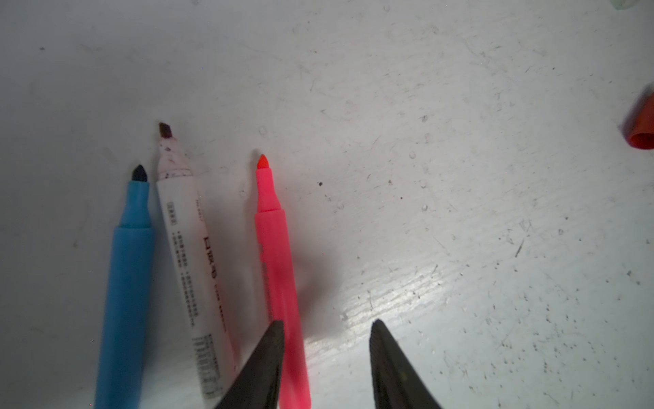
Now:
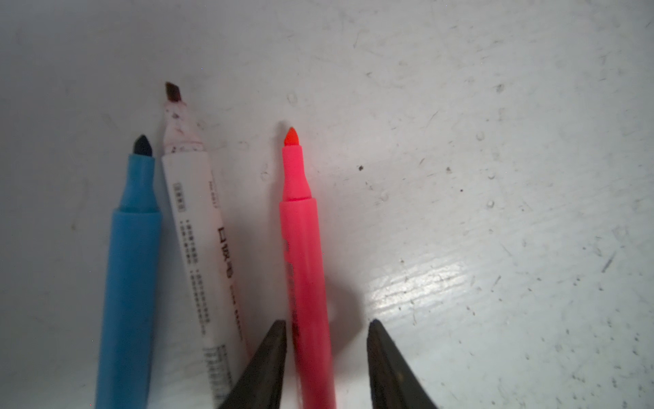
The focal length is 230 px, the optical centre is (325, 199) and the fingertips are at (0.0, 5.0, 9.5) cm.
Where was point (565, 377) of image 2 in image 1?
[496, 345]
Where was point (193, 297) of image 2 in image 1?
[184, 295]
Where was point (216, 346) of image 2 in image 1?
[203, 335]
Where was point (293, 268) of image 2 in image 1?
[267, 267]
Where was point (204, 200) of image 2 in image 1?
[192, 215]
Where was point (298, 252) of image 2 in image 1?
[271, 254]
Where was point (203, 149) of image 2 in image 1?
[190, 174]
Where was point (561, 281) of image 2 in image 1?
[485, 266]
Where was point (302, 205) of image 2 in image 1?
[273, 215]
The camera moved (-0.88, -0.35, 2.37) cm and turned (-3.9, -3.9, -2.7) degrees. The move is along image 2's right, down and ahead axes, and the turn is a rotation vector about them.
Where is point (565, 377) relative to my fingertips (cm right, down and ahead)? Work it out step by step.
In image 1: (496, 345)
Lens distortion: small
With the camera's turn undone = (496, 345) rotated by (3.9, 3.9, 2.7) degrees = (507, 339)
Shift in x = 507 - 565 = -58 px
Pixels from centre = 507 - 325 = 182 px
Depth = (focal length · move right - pixels from centre · move ahead) / shift = (230 · (-0.88) - 182 · 2.37) / (-58) = (-202.4 - 431.34) / (-58) = -633.74 / (-58) = 10.9 cm
Right of the camera ≈ 11.4 cm
Down from the camera ≈ 7.9 cm
Offset = (right, down, depth) - fingertips = (11.4, 7.9, 10.9) - (0.0, 5.0, 9.5) = (11.4, 2.9, 1.4) cm
Is that point where the fingertips would close? no
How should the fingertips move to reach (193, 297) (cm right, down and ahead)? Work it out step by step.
In image 1: (184, 295)
Lens distortion: small
With the camera's turn undone = (184, 295) rotated by (3.9, 3.9, 2.7) degrees = (204, 268)
Shift in y = 268 - 297 = -29 px
Pixels from centre = 268 - 199 = 69 px
Depth = (focal length · move down - pixels from centre · move ahead) / shift = (230 · (-0.35) - 69 · 2.37) / (-29) = (-80.5 - 163.53) / (-29) = -244.03 / (-29) = 8.4 cm
Right of the camera ≈ -4.8 cm
Down from the camera ≈ 3.4 cm
Offset = (right, down, depth) - fingertips = (-4.8, 3.4, 8.4) - (0.0, 5.0, 9.5) = (-4.8, -1.6, -1.1) cm
Is that point where the fingertips would close? no
